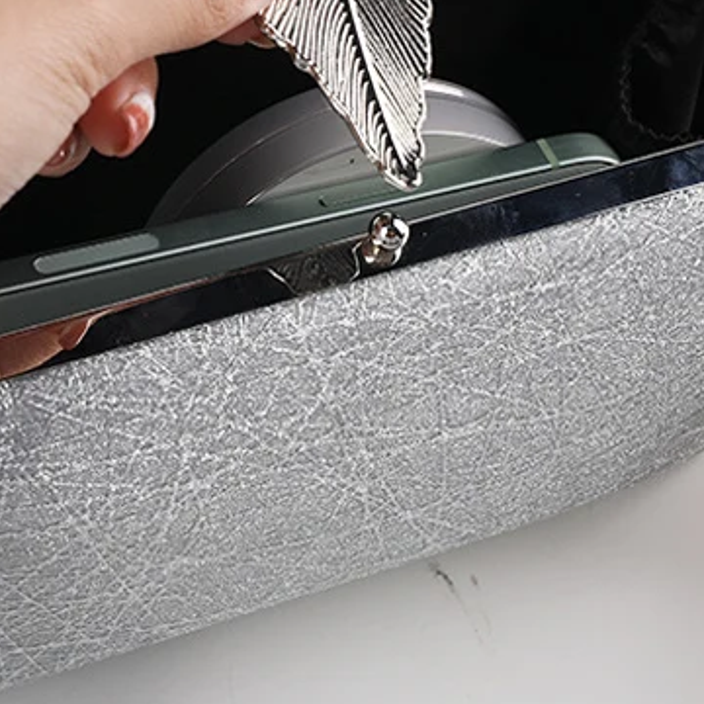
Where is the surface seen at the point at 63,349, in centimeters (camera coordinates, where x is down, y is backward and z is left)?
(0, -38, 7)

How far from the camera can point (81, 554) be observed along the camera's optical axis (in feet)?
1.51

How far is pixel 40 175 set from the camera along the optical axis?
464 millimetres

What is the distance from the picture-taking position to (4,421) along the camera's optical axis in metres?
0.39

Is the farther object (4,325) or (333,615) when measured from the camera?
(333,615)

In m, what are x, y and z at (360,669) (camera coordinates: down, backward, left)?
(0.11, -0.56, 0.00)

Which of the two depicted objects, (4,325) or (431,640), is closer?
(4,325)

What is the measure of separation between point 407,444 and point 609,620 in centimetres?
14

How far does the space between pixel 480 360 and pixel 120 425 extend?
10cm

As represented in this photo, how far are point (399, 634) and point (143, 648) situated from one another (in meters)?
0.09

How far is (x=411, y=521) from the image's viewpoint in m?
0.52

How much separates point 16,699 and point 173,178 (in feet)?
0.61

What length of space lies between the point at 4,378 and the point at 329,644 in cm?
21

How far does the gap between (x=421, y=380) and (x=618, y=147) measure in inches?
6.0

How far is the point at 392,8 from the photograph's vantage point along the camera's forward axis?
39 cm

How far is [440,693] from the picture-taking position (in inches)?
21.7

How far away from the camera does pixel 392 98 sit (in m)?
0.39

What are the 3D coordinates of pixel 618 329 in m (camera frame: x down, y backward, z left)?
(-0.01, -0.47, -0.08)

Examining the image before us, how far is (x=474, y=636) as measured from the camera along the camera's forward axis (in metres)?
0.56

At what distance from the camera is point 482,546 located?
0.59 metres

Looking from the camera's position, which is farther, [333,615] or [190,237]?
[333,615]
